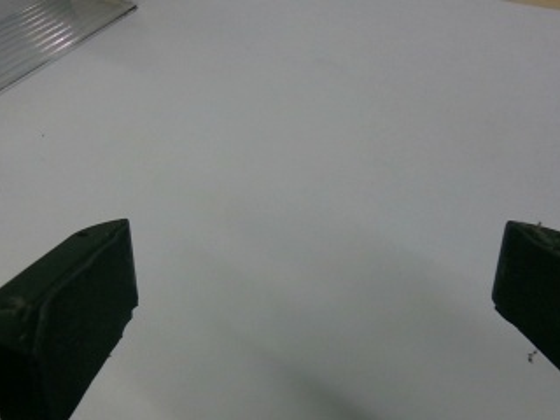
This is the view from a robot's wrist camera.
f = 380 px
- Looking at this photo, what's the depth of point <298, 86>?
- 25.1 cm
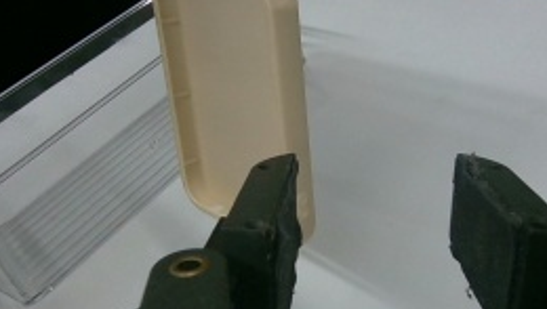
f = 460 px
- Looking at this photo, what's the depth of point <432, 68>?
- 29.8 cm
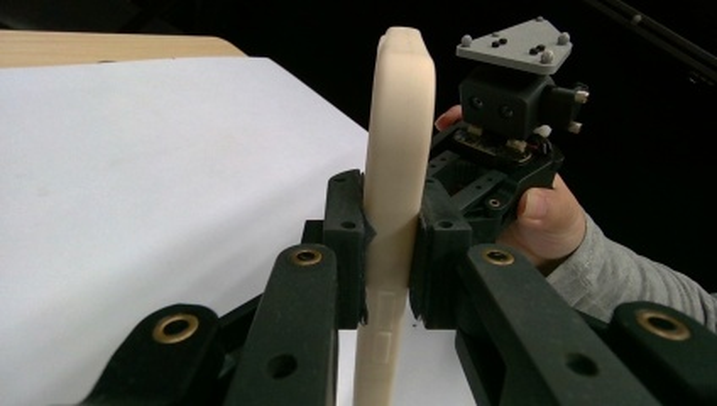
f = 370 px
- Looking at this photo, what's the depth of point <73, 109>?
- 31.6 cm
